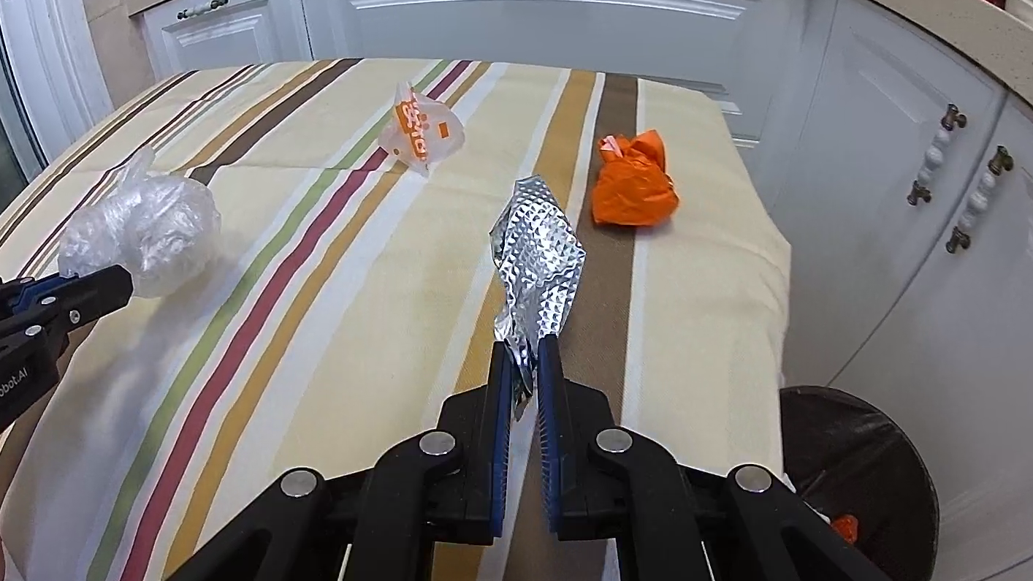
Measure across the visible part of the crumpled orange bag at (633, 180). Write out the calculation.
Real size ~ 3.8 cm
Edge pixels: (593, 187), (669, 175)
Apparent size = sqrt((669 - 593)**2 + (187 - 175)**2) = 77 px
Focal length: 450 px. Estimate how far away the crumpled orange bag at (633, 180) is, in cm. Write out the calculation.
Distance from the camera = focal length * real size / apparent size = 450 * 3.8 / 77 = 22.2 cm
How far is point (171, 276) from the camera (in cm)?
14.9
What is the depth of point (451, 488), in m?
0.067
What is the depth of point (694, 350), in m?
0.169
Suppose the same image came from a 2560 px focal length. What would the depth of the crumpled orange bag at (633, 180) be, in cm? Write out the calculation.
Distance from the camera = focal length * real size / apparent size = 2560 * 3.8 / 77 = 126.3 cm
